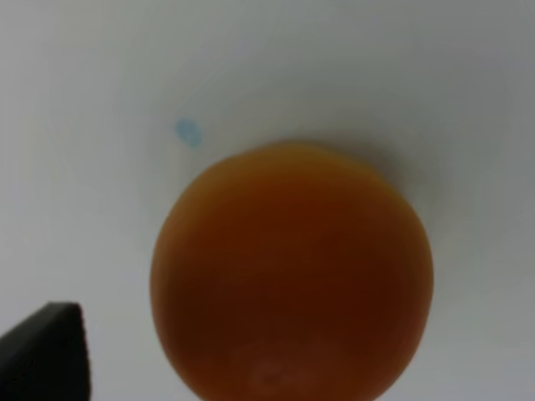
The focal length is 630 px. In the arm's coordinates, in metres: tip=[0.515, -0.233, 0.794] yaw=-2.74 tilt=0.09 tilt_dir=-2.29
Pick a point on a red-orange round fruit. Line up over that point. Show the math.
Red-orange round fruit: at (291, 275)
Going straight down, the gripper lands at: (322, 313)
Offset right in the picture ~ -0.006 m
Offset up in the picture ~ 0.007 m
Picture right, in the arm's axes = (cos(yaw), sin(yaw)) = (cos(-2.74), sin(-2.74)) = (-0.920, -0.391)
Picture up, in the arm's axes = (-sin(yaw), cos(yaw)) = (0.391, -0.920)
Move = offset right * picture right + offset up * picture up = -0.006 * (-0.920, -0.391) + 0.007 * (0.391, -0.920) = (0.008, -0.004) m
New position = tip + move = (0.515, -0.233) + (0.008, -0.004) = (0.523, -0.237) m
Distance to move = sqrt(0.008**2 + (-0.004)**2) = 0.009 m
Lined up already (within 0.02 m)? 0.009 < 0.02, so yes
